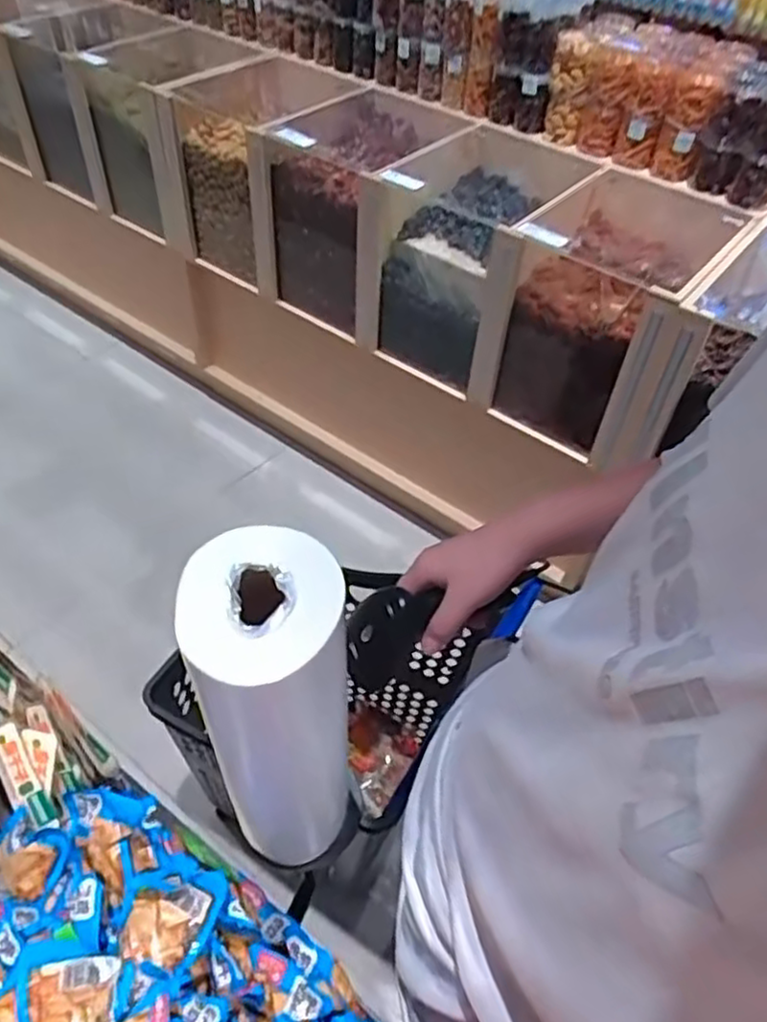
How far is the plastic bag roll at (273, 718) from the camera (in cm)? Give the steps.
Edges: (266, 525), (275, 864)
Physical size ≈ 21.8 cm
Size in pixels = sqrt((275 - 266)^2 + (864 - 525)^2) = 339 px
Focal length ≈ 720 px
Distance = focal length * physical size / size in pixels = 720 * 21.8 / 339 = 46.3 cm
